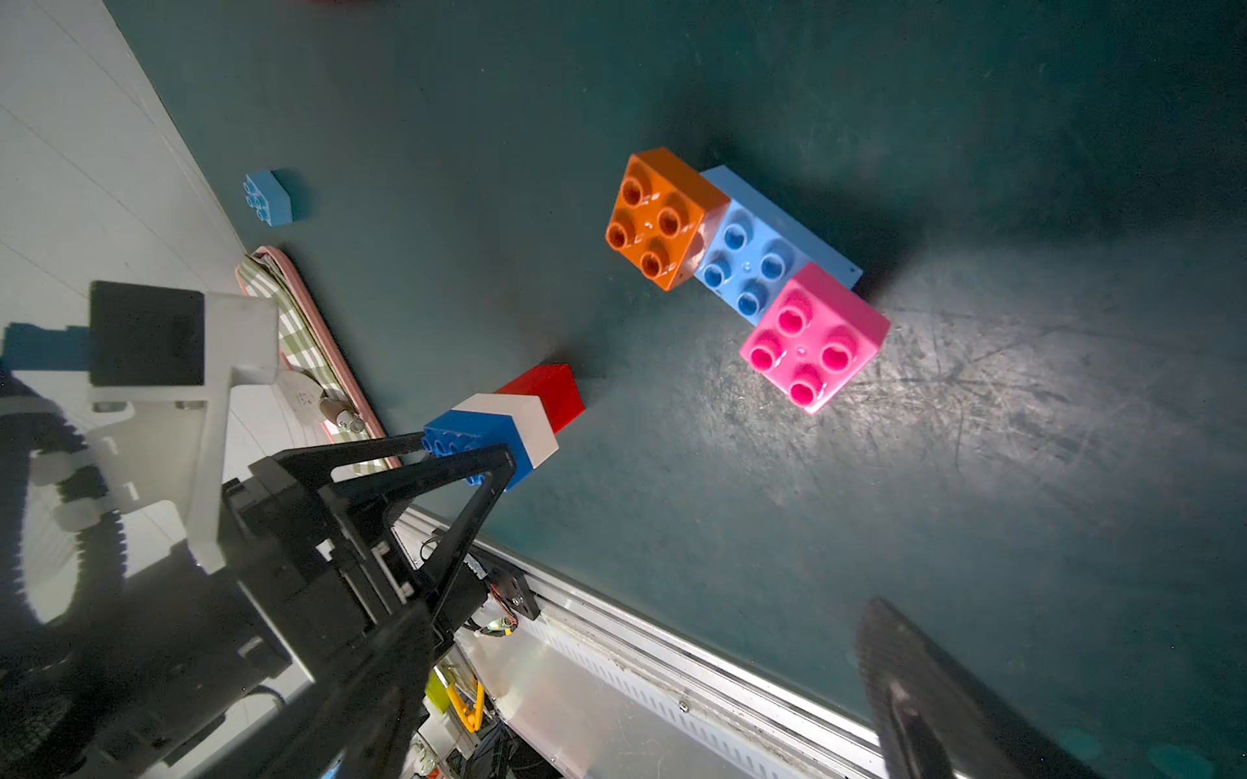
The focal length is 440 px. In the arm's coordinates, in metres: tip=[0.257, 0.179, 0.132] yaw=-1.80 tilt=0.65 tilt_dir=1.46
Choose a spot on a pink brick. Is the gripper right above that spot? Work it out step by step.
Pink brick: at (813, 335)
Spot straight below the gripper: (815, 382)
Offset right in the image ≈ 0.004 m
Offset up in the image ≈ 0.036 m
Image right, in the arm's axes = (cos(yaw), sin(yaw)) = (cos(-1.80), sin(-1.80)) = (-0.227, -0.974)
Image up, in the arm's axes = (-sin(yaw), cos(yaw)) = (0.974, -0.227)
Move = offset right * image right + offset up * image up = 0.004 * (-0.227, -0.974) + 0.036 * (0.974, -0.227) = (0.034, -0.012) m
Goal = tip + move = (0.257, 0.179) + (0.034, -0.012) = (0.291, 0.167) m
Length of the move = sqrt(0.034^2 + (-0.012)^2) = 0.036 m
Lined up (within 0.02 m)? 0.036 >= 0.02, so no
